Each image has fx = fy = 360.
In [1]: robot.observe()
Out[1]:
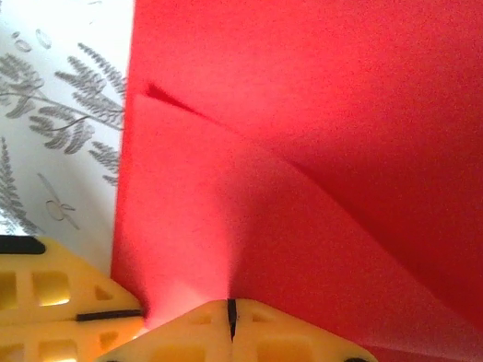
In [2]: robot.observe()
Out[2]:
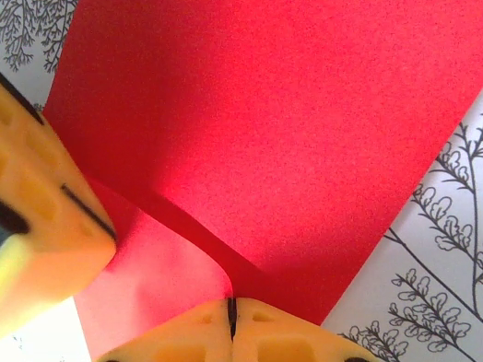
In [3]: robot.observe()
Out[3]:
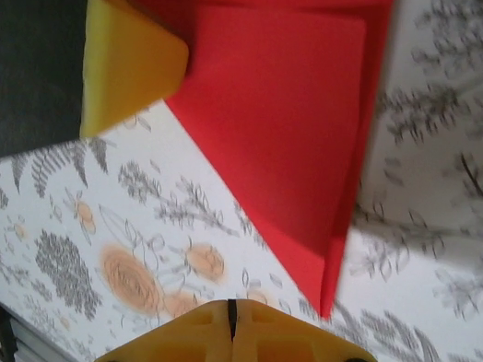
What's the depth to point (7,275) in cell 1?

94mm.

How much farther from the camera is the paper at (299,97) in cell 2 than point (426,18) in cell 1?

32mm.

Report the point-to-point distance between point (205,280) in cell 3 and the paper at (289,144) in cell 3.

76mm.

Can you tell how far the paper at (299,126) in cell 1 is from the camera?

65mm.

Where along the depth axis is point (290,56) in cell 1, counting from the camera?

61mm.

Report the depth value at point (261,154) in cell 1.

70mm.

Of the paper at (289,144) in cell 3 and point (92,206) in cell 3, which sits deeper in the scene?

Point (92,206) in cell 3.

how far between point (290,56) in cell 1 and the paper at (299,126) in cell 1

12mm.

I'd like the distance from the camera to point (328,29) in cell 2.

79mm.

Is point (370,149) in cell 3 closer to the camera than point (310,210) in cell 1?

No.

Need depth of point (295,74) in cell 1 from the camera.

62mm.

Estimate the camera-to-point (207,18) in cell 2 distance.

86mm.

